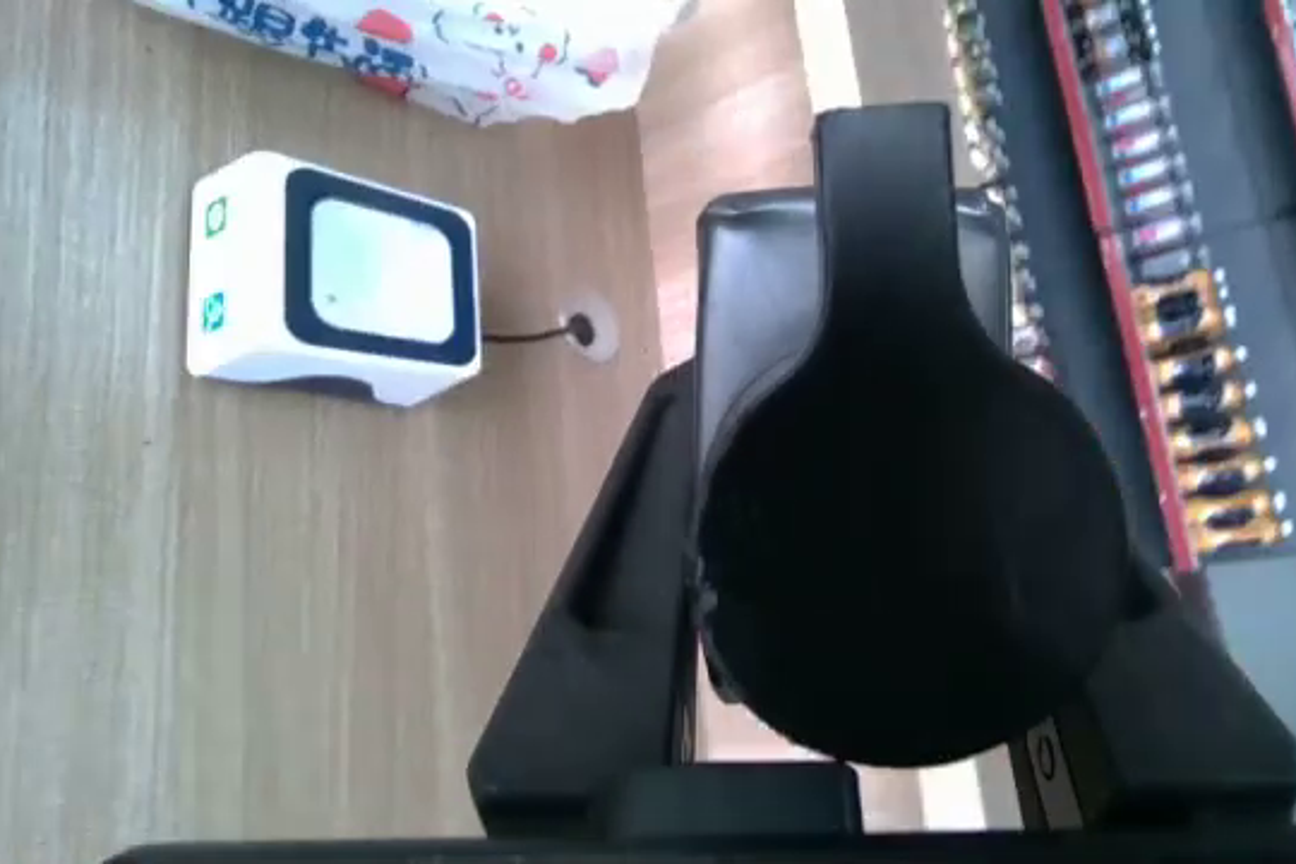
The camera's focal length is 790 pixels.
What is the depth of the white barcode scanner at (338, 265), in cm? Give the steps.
True span ≈ 9.6 cm
Opposite edges: (322, 378), (352, 176)
Span in the image = √((352 - 322)² + (378 - 176)²) = 204 px
Distance from the camera = focal length × true span / span in the image = 790 × 9.6 / 204 = 37.2 cm
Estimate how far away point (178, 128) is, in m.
0.364
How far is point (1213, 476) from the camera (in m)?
1.467
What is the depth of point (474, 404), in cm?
47.4
